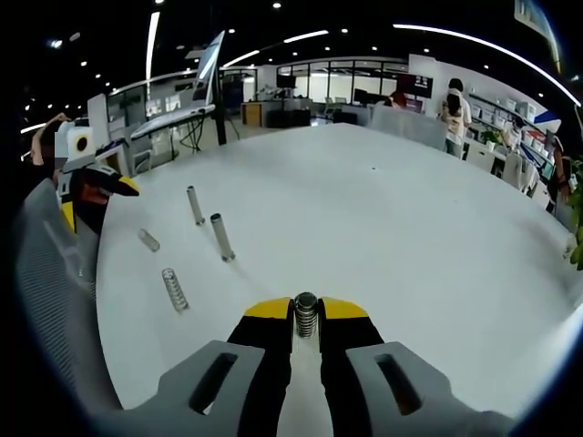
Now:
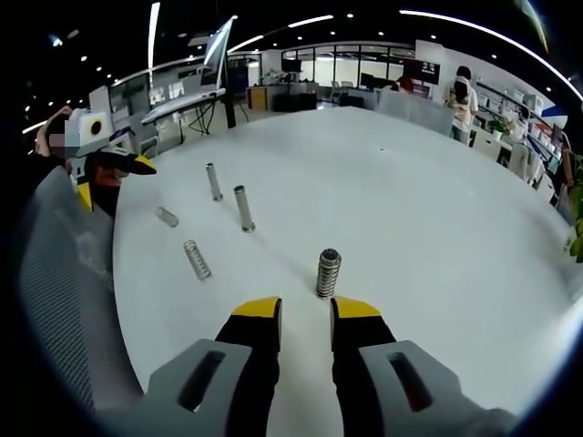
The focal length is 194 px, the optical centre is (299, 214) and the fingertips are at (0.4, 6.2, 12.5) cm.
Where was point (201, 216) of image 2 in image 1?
[182, 241]
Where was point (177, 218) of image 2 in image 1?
[158, 243]
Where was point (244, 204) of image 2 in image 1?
[222, 233]
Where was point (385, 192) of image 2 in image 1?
[376, 215]
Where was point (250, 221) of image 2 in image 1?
[229, 250]
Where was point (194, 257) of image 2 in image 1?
[172, 287]
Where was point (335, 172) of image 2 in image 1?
[323, 194]
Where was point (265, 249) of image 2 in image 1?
[244, 281]
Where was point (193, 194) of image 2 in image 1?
[176, 217]
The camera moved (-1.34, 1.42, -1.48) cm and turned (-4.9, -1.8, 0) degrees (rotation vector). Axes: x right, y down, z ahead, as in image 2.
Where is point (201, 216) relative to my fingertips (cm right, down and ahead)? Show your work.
Same point in image 1: (182, 241)
Lens distortion: too large to triangulate
Estimated depth ≈ 24.7 cm
Right of the camera ≈ -13.7 cm
Down from the camera ≈ 0.3 cm
Offset = (right, down, depth) − fingertips = (-13.7, 0.3, 24.7) − (0.4, 6.2, 12.5) = (-14.1, -5.9, 12.2) cm
Would the fingertips close on that exact spot? no
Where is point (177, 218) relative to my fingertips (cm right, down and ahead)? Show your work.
Same point in image 1: (158, 243)
Lens distortion: too large to triangulate
Estimated depth ≈ 23.3 cm
Right of the camera ≈ -17.2 cm
Down from the camera ≈ 0.7 cm
Offset = (right, down, depth) − fingertips = (-17.2, 0.7, 23.3) − (0.4, 6.2, 12.5) = (-17.6, -5.5, 10.8) cm
Would the fingertips close on that exact spot? no
